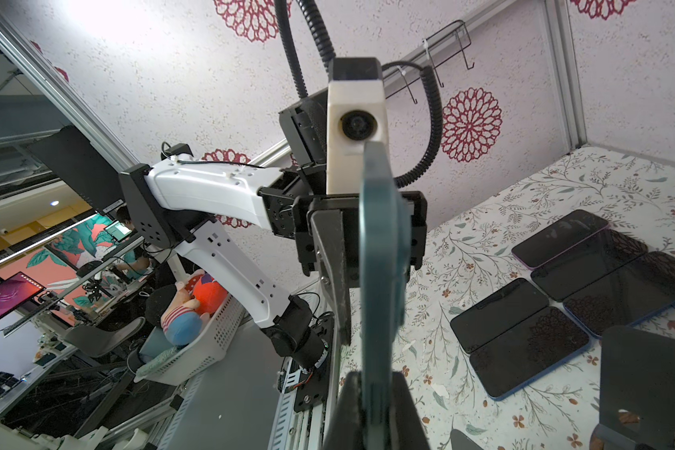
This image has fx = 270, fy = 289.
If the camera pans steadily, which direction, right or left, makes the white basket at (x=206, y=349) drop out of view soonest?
right
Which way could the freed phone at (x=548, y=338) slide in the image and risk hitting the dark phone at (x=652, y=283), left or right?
right
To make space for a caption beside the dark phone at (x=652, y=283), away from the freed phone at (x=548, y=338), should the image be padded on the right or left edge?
right
